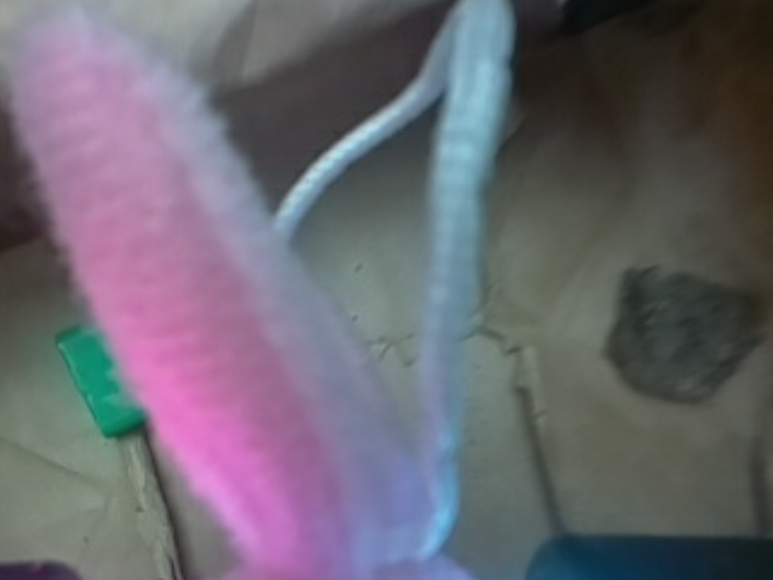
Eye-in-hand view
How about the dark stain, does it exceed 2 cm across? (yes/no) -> Yes.
